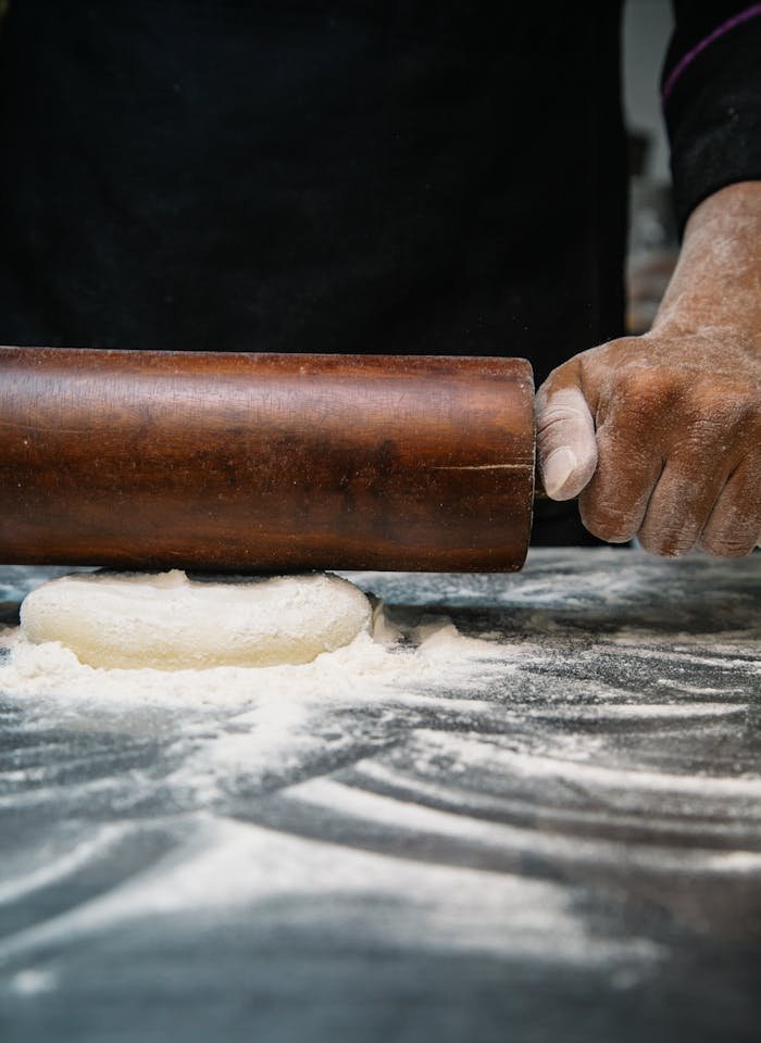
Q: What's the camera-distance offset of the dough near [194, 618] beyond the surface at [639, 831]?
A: 13.4 centimeters.
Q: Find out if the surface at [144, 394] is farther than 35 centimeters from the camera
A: Yes.
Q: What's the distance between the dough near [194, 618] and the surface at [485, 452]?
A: 14.0 centimeters.
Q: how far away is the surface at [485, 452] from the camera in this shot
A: 59.6 centimeters.
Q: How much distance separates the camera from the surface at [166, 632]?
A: 57.9 centimeters.
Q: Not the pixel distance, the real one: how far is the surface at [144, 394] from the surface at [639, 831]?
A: 27.9 centimeters.
